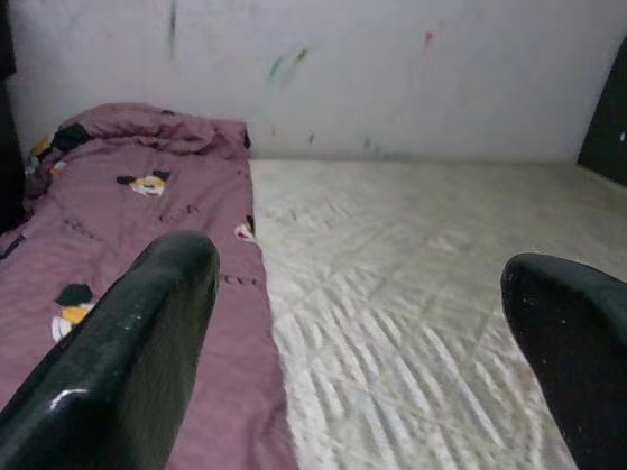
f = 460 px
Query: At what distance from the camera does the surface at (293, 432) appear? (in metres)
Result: 0.549
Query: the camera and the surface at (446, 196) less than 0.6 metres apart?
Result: No
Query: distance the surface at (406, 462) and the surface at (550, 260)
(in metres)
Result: 0.508
